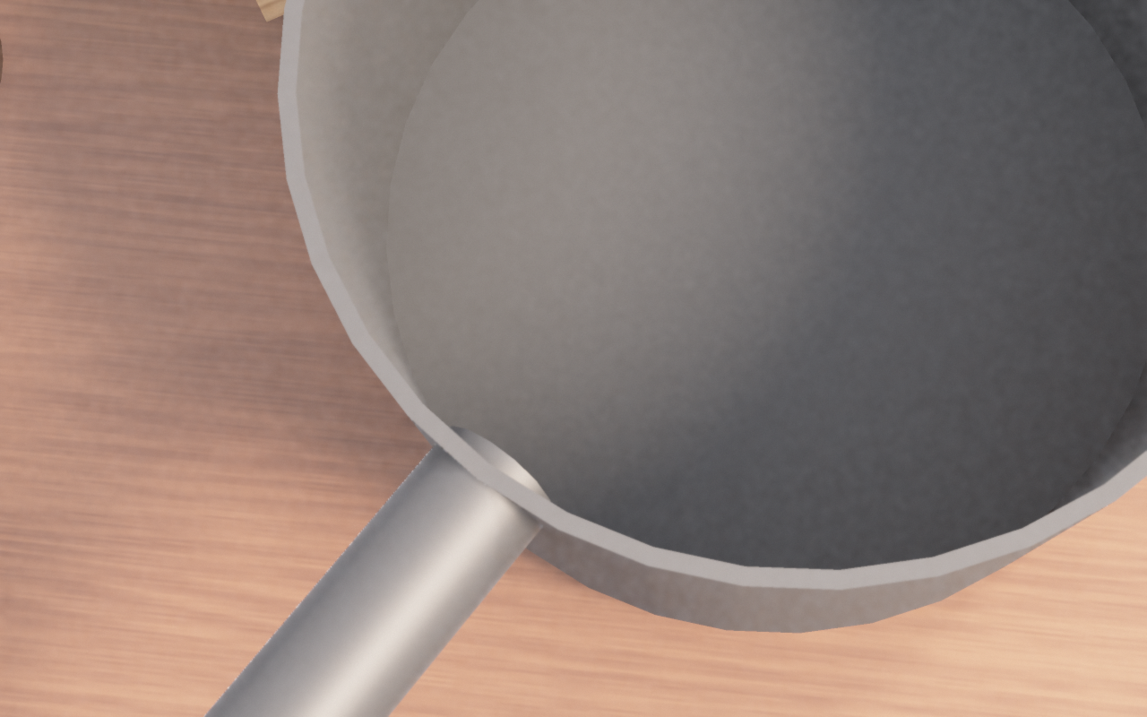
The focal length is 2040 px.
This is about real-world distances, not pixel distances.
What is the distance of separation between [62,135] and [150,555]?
9.3 cm

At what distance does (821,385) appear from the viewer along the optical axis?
16.09 inches

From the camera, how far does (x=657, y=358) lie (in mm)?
411

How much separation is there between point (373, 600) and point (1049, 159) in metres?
0.186

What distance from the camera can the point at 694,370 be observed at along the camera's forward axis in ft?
1.347

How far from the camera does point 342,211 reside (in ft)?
1.195

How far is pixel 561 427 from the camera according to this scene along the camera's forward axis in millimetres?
409

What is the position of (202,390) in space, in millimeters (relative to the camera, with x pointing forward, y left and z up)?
(418, 76, -7)

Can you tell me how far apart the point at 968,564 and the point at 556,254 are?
13.6 centimetres

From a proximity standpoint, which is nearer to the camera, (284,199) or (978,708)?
(978,708)

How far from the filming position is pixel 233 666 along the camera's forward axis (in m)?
0.405

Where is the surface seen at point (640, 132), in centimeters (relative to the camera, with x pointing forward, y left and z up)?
(42.2, -1.4, 4.7)

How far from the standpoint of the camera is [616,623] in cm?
40.4

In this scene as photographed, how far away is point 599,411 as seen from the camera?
1.343 ft

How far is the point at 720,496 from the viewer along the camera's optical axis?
1.327ft

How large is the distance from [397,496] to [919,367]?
0.439 feet

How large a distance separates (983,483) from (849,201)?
0.209ft

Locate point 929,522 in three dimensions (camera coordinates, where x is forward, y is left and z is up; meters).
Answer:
(0.401, -0.070, -0.032)

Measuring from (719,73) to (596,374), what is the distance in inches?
2.72
